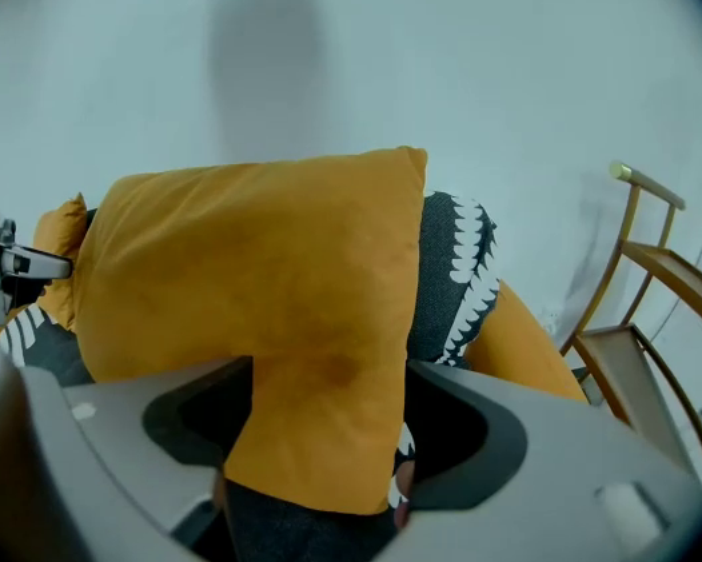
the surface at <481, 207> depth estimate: 10.2 in
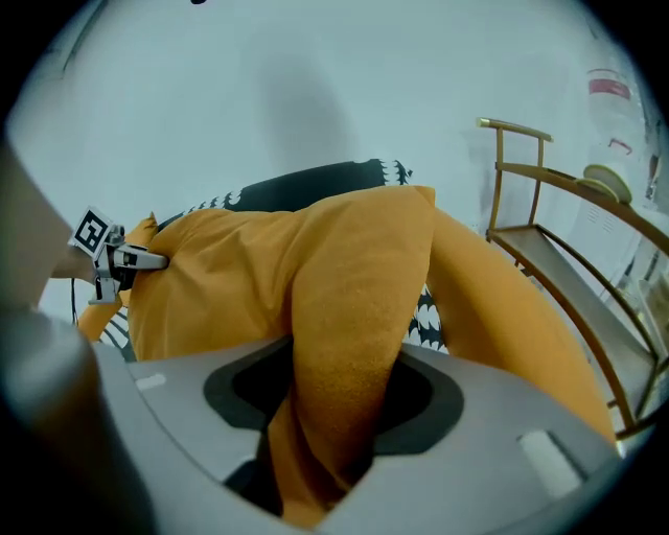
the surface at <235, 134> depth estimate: 14.0 in
